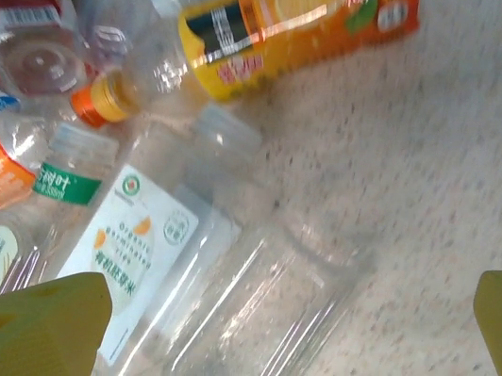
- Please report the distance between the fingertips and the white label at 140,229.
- 12.9 cm
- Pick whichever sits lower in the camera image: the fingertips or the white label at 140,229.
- the fingertips
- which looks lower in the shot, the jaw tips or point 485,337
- point 485,337
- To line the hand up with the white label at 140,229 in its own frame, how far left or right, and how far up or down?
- 7.9 cm left, 5.0 cm down
